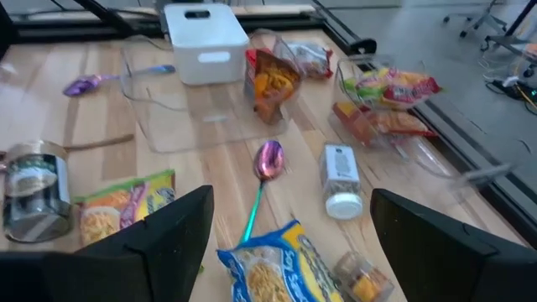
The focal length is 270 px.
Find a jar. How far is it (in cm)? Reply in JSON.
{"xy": [340, 177], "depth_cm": 35.8}
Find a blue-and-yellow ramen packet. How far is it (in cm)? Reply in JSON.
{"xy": [278, 271], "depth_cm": 26.2}
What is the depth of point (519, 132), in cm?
205.1
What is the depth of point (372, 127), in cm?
43.0
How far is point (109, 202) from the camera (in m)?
0.311
